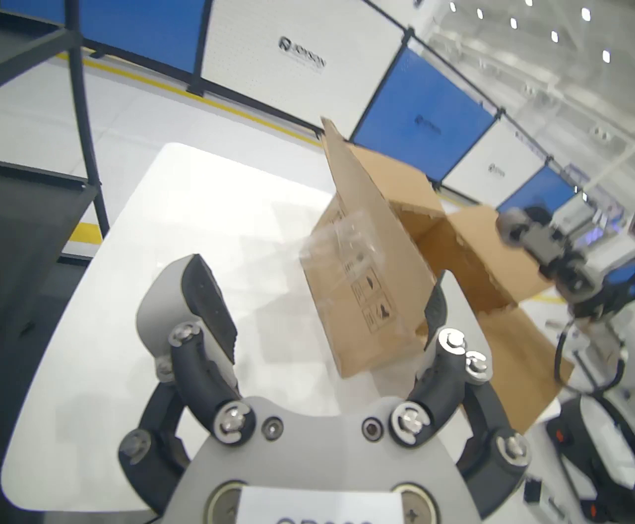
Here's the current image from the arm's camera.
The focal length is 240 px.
Query: Under 1 meter from the camera, the surface at (391, 69)? True or false?
Result: false
Query: In terms of depth, which comes first from the camera: the surface at (371, 90) or the surface at (247, 31)? Answer in a sentence.
Result: It's the surface at (247, 31).
Query: Between the surface at (119, 21) and the surface at (349, 297), which is nearer the lens? Answer in a sentence.
Result: The surface at (349, 297) is nearer the lens.
Query: How far is the surface at (349, 297) located from the surface at (119, 21)? Tell me briefly.
Result: 2.67 meters or so.
Query: Can you tell if the surface at (297, 282) is closer to the camera than the surface at (438, 42)? True or false?
Result: true
Query: Give the 3D distance separating the surface at (247, 31) and the surface at (391, 69). Tell me briefly.
Result: Close to 1.30 meters.
